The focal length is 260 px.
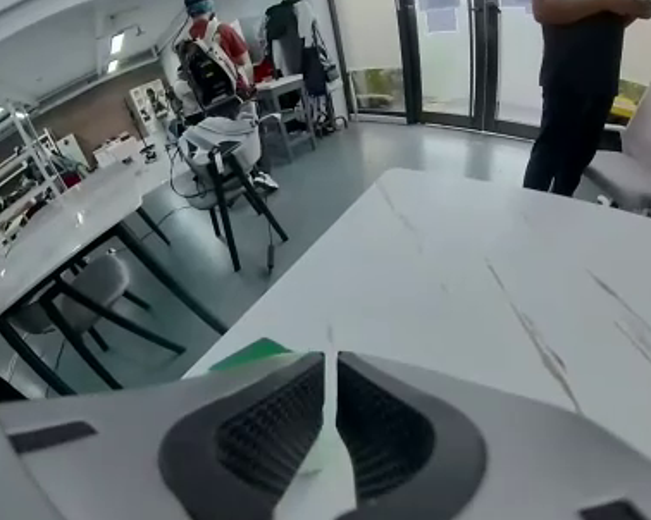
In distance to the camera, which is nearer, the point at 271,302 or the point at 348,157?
the point at 271,302

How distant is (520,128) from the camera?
187.0cm

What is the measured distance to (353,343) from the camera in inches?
9.10

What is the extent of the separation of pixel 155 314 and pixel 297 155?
1.998m

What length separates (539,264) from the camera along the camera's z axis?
233 mm

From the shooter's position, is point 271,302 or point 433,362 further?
point 271,302

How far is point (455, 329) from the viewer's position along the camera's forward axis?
0.215m

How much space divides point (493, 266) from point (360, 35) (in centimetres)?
327.7

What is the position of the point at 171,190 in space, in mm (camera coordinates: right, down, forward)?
(-1834, -786, 2757)

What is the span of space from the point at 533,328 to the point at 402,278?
0.442 ft

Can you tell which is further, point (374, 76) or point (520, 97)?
point (374, 76)

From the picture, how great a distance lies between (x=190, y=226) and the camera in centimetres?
202.6

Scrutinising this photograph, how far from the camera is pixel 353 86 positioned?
2872 mm

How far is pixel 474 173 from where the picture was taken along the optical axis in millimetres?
1748

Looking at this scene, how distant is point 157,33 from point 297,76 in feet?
14.654

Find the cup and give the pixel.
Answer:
(241, 357)

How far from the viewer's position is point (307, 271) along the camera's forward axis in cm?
30.9

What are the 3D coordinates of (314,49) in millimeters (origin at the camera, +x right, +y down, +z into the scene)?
(-131, -2214, 2220)
